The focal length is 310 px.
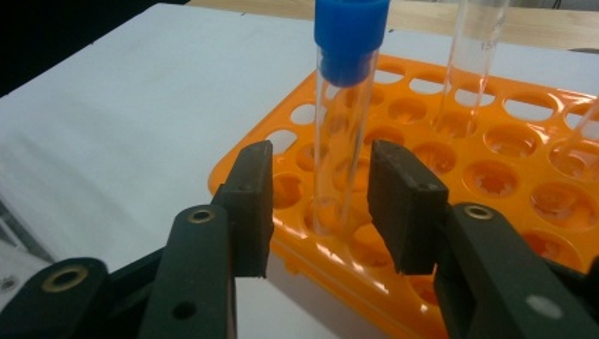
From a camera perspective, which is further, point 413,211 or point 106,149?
point 106,149

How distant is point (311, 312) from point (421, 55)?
218 mm

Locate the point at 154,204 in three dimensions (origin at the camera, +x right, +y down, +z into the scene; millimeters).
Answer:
(-101, 24, 213)

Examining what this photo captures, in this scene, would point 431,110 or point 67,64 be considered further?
point 67,64

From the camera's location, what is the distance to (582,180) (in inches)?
4.22

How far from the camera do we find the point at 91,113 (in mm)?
312

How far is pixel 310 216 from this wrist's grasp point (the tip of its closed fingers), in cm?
1.8

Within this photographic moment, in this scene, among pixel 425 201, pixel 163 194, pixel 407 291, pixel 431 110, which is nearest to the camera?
pixel 425 201

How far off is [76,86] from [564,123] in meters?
0.443

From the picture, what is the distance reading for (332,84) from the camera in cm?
6.2

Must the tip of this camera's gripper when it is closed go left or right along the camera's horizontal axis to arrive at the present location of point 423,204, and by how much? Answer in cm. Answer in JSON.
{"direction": "right", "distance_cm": 2.0}

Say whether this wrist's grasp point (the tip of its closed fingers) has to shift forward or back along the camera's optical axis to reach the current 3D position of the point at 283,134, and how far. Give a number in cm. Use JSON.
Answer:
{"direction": "forward", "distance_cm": 5.1}

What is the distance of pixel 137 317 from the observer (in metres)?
0.061

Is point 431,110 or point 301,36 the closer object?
point 431,110

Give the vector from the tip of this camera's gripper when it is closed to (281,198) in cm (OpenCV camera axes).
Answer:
(-1.6, 0.6, 2.2)

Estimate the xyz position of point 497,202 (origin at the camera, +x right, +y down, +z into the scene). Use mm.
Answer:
(71, 12, 109)

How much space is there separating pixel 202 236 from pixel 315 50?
26.8cm

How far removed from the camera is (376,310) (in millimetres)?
105

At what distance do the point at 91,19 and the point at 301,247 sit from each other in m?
0.702

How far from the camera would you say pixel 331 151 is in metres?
0.077

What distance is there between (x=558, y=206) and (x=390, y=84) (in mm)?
91

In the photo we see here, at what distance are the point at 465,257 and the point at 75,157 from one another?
31.1 cm

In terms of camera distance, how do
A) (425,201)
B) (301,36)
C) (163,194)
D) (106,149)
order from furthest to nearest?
(301,36), (106,149), (163,194), (425,201)

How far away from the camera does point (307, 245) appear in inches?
4.61

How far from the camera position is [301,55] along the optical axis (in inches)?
11.64

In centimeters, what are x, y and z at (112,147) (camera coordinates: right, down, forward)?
(-16.3, -1.9, 26.7)

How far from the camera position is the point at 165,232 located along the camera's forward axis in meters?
0.196
